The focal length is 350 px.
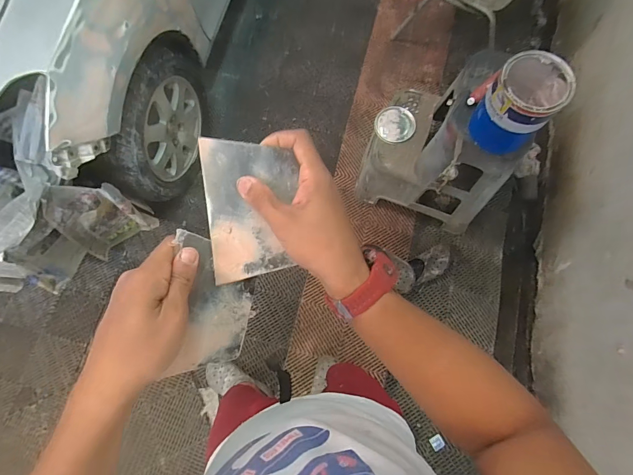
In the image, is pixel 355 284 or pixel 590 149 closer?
pixel 355 284

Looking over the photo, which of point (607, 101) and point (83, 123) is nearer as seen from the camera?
point (83, 123)

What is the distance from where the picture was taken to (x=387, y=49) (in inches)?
70.00

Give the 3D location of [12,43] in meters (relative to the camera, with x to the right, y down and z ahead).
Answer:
(-0.725, -0.463, 0.836)

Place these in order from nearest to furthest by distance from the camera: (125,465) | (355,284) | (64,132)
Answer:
1. (355,284)
2. (64,132)
3. (125,465)

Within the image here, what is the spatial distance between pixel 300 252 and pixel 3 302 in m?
1.796

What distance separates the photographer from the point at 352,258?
322 millimetres

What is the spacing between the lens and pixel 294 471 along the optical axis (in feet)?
1.072

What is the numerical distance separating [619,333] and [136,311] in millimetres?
1311

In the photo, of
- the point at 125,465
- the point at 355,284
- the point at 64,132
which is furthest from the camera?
the point at 125,465

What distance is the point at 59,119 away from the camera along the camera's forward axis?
3.010 ft

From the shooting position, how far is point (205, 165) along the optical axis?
0.339 meters

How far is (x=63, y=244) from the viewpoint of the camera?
49.68 inches

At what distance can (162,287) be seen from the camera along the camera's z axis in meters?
0.304

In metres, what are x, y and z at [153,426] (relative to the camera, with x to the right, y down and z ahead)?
(-0.627, 0.726, 1.343)

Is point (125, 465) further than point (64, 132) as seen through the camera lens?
Yes

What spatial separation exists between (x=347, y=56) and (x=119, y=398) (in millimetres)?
1847

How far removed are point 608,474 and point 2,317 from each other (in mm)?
2222

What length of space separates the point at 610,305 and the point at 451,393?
1.123 meters

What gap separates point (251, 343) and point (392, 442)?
1.074m

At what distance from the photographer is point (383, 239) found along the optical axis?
154.6 centimetres

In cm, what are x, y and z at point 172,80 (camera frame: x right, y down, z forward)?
(-55.8, -61.0, 136.1)

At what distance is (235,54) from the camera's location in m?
1.762
